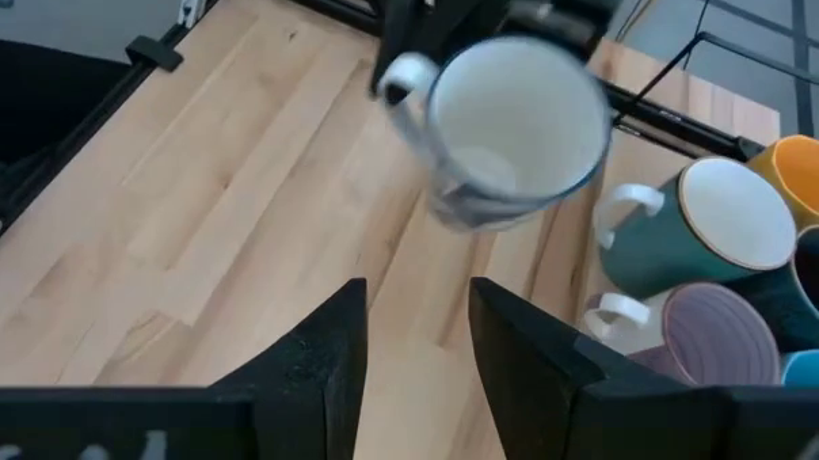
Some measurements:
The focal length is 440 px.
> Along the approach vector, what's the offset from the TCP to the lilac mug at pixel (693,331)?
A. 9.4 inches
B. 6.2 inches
B. 6.2 inches
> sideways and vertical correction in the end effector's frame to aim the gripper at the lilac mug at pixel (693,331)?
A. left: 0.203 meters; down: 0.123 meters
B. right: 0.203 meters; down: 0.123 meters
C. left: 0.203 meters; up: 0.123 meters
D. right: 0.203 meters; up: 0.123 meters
B. right: 0.203 meters; down: 0.123 meters
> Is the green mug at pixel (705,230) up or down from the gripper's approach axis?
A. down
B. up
A. down
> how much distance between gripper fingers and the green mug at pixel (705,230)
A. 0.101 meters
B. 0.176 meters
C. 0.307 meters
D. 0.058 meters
C. 0.307 meters
